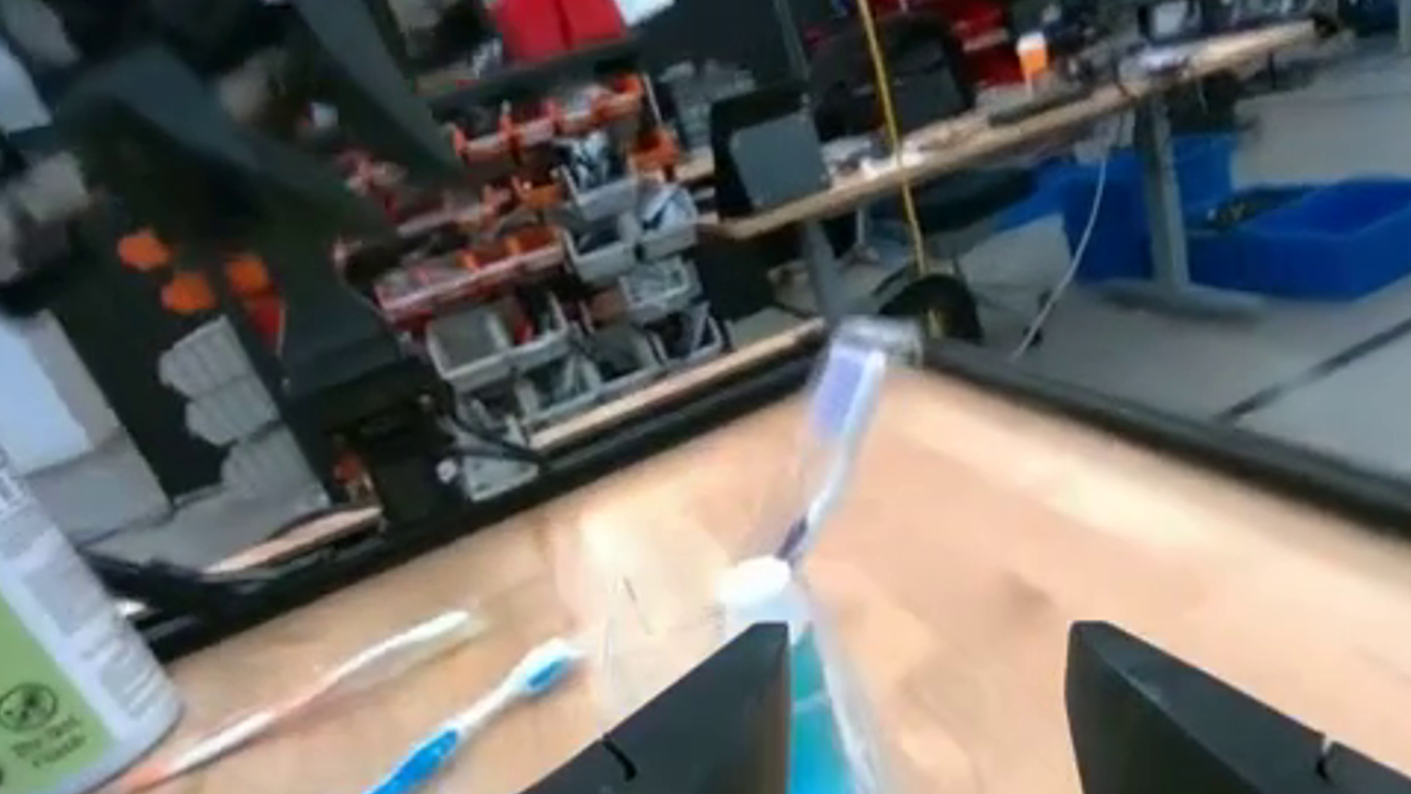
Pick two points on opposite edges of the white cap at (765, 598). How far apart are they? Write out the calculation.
Actual size ≈ 2.6 cm
Edge pixels: (718, 598), (803, 598)
Size in pixels = 803 - 718 = 85 px
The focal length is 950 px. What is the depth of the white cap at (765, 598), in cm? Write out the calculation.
Depth = focal length * actual size / size in pixels = 950 * 2.6 / 85 = 29.1 cm
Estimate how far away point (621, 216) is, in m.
2.121
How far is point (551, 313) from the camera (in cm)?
217.3
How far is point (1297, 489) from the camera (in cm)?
40.9
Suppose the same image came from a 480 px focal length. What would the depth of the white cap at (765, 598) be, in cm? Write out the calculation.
Depth = focal length * actual size / size in pixels = 480 * 2.6 / 85 = 14.7 cm
